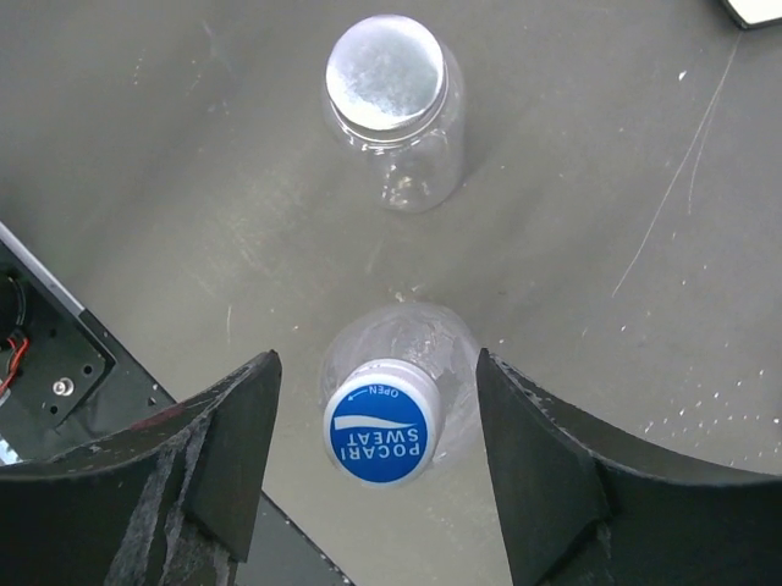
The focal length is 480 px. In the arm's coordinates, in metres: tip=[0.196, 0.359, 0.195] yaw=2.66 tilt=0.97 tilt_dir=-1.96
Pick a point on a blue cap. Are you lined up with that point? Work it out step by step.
Blue cap: at (381, 436)
Spot straight below the gripper: (378, 361)
Error right in the picture ~ 0.005 m
Error up in the picture ~ -0.016 m
Picture right, in the arm's axes = (cos(yaw), sin(yaw)) = (cos(2.66), sin(2.66)) = (-0.886, 0.463)
Picture up, in the arm's axes = (-sin(yaw), cos(yaw)) = (-0.463, -0.886)
Move = error right * picture right + error up * picture up = 0.005 * (-0.886, 0.463) + (-0.016) * (-0.463, -0.886) = (0.003, 0.016) m
Goal = tip + move = (0.196, 0.359) + (0.003, 0.016) = (0.199, 0.375) m
Length of the move = sqrt(0.003**2 + 0.016**2) = 0.016 m
Lined up (within 0.02 m)? 0.016 < 0.02, so yes
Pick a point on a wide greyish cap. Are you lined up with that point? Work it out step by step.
Wide greyish cap: at (384, 70)
Spot straight below the gripper: (378, 361)
Error right in the picture ~ -0.005 m
Error up in the picture ~ 0.122 m
Picture right, in the arm's axes = (cos(yaw), sin(yaw)) = (cos(2.66), sin(2.66)) = (-0.886, 0.463)
Picture up, in the arm's axes = (-sin(yaw), cos(yaw)) = (-0.463, -0.886)
Move = error right * picture right + error up * picture up = -0.005 * (-0.886, 0.463) + 0.122 * (-0.463, -0.886) = (-0.052, -0.110) m
Goal = tip + move = (0.196, 0.359) + (-0.052, -0.110) = (0.144, 0.249) m
Length of the move = sqrt((-0.052)**2 + (-0.110)**2) = 0.122 m
Lined up (within 0.02 m)? 0.122 >= 0.02, so no
